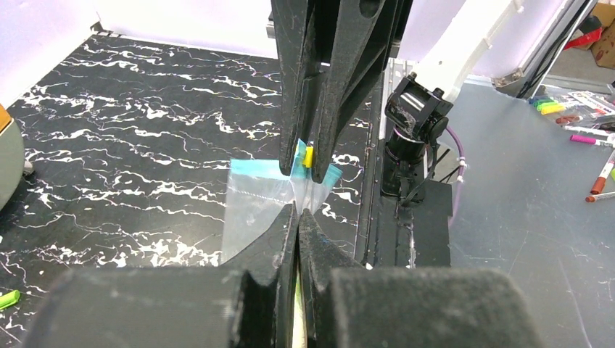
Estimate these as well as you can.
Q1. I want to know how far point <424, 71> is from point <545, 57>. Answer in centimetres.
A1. ~37.2 centimetres

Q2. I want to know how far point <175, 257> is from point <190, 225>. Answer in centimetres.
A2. ~5.0 centimetres

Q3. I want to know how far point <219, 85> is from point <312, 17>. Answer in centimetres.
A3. ~57.4 centimetres

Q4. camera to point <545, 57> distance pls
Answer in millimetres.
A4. ~612 millimetres

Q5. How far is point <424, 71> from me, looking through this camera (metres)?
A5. ~0.431 metres

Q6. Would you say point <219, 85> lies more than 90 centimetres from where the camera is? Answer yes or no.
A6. No

